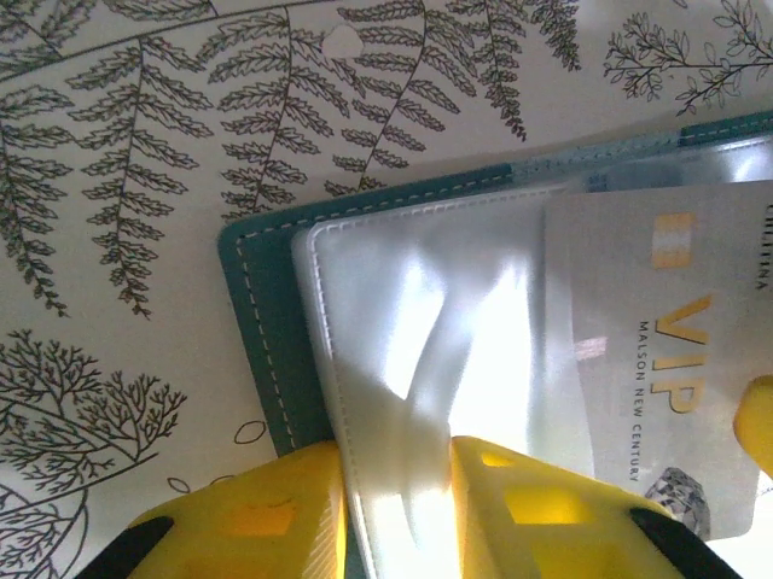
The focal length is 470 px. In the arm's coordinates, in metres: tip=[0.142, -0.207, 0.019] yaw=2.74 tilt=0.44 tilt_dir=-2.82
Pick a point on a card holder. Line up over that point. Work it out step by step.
Card holder: at (269, 325)
Where the gripper would land: (398, 460)
Gap right in the image ≈ -0.023 m
Gap up in the image ≈ 0.029 m
Image right, in the arm's axes = (cos(yaw), sin(yaw)) = (cos(2.74), sin(2.74)) = (-0.920, 0.391)
Image up, in the arm's axes = (-sin(yaw), cos(yaw)) = (-0.391, -0.920)
Move = gap right · image right + gap up · image up = -0.023 · (-0.920, 0.391) + 0.029 · (-0.391, -0.920) = (0.010, -0.036) m
Goal = tip + move = (0.142, -0.207) + (0.010, -0.036) = (0.152, -0.243) m
Length of the move = √(0.010² + (-0.036)²) = 0.037 m
Lined up already (within 0.02 m)? 0.037 ≥ 0.02, so no
